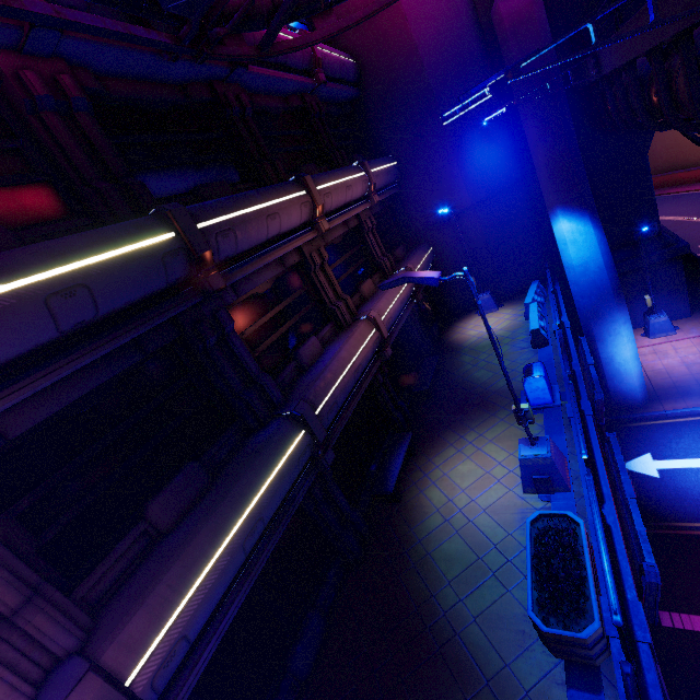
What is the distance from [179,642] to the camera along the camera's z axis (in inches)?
190

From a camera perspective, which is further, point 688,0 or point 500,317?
point 500,317

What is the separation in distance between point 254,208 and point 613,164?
17249 millimetres

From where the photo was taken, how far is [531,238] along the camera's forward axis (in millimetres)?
18922

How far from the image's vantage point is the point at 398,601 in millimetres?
7930

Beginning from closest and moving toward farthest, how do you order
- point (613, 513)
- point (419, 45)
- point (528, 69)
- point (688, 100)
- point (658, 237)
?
point (688, 100), point (613, 513), point (528, 69), point (419, 45), point (658, 237)

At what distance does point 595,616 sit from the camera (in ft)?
17.8

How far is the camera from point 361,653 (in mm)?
7355

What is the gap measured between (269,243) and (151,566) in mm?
7148

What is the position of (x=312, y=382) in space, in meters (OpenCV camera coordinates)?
(-0.95, 0.81, 8.84)

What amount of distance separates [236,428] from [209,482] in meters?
1.27

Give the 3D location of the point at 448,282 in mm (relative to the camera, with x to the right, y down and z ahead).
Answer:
(5700, -3874, 20156)

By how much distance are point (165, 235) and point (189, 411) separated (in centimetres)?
336

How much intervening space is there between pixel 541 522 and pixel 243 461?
620 centimetres

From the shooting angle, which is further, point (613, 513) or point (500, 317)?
point (500, 317)

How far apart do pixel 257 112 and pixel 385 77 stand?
851cm

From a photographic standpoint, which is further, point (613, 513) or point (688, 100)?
point (613, 513)

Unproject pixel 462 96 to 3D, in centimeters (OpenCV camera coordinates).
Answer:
(166, -375, 518)

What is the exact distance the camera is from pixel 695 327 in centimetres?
1689

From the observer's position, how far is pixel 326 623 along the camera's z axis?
818cm

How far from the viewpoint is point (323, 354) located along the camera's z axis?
1034 cm

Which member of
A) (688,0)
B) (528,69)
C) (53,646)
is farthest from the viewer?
(528,69)

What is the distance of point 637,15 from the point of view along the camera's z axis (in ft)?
21.7
